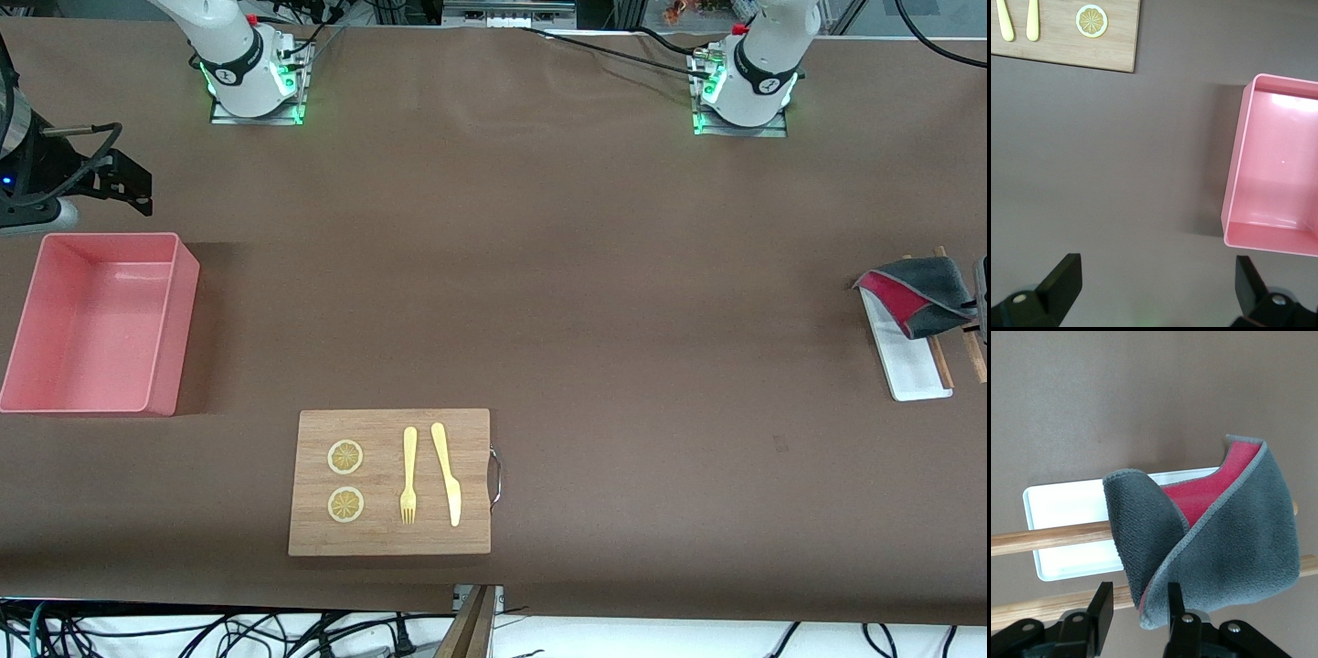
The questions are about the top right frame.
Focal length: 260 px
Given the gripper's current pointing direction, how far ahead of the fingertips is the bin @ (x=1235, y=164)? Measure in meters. Roughly 0.345 m.
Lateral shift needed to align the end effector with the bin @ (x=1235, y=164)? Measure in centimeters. 12.2 cm right, roughly.
